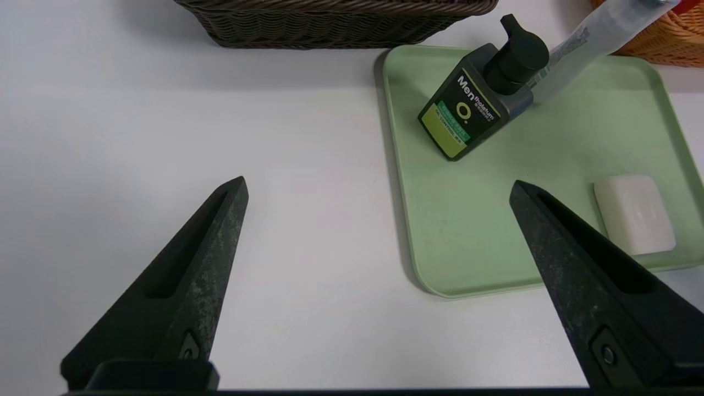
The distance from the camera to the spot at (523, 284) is 14 inches.
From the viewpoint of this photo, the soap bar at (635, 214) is 14 inches away.
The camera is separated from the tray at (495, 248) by 14 inches.
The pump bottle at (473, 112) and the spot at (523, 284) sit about 7 inches from each other.
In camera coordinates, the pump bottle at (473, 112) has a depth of 12 inches.
